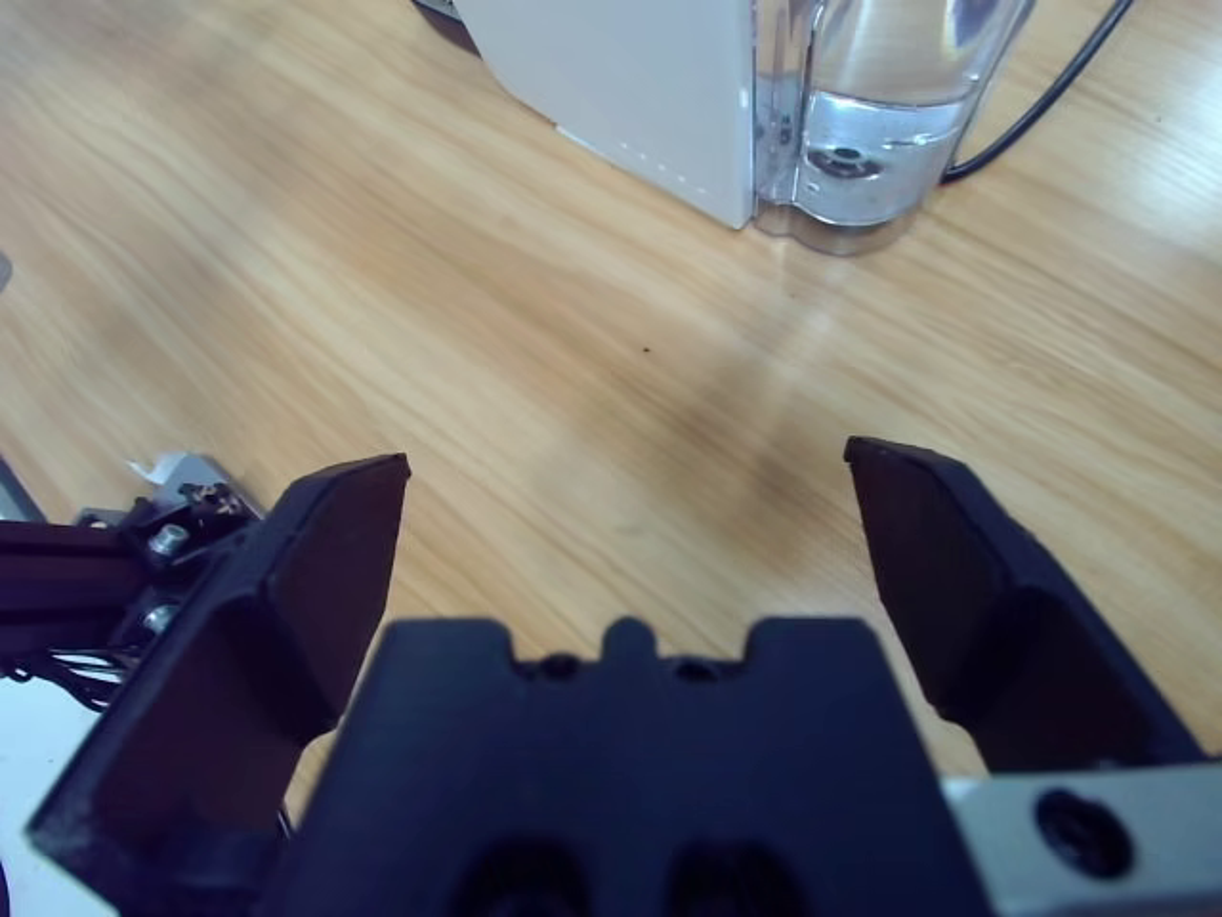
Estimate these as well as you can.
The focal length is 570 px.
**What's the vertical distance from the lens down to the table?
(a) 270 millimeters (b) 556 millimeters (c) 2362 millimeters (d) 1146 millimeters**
(a) 270 millimeters

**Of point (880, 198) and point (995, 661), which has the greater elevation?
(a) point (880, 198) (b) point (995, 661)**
(b) point (995, 661)

